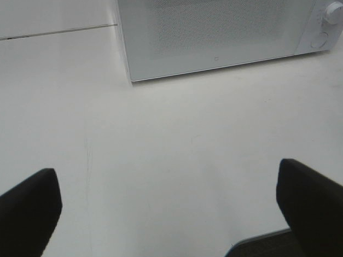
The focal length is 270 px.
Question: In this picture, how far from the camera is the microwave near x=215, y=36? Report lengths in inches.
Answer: 19.0 in.

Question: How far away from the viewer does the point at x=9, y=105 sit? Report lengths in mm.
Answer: 506 mm.

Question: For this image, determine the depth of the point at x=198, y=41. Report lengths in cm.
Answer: 48.3 cm.

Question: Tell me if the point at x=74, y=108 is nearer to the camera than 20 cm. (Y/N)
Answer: N.

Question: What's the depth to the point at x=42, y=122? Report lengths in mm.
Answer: 478 mm.

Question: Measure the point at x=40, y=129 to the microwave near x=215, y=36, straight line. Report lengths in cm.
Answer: 34.8 cm.

